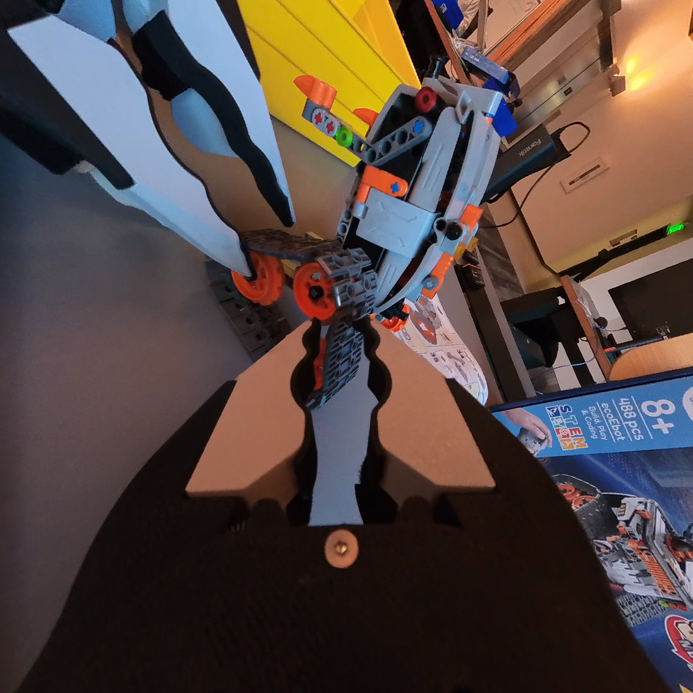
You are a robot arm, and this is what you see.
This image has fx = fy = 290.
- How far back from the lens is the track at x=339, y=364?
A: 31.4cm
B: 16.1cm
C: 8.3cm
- B: 16.1cm
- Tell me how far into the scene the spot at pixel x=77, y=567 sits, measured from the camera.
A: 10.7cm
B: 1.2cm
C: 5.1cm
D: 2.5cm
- A: 10.7cm
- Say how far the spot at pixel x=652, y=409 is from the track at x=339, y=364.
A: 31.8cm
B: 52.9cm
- A: 31.8cm
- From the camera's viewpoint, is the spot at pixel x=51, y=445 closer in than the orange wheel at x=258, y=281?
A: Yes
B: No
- A: Yes
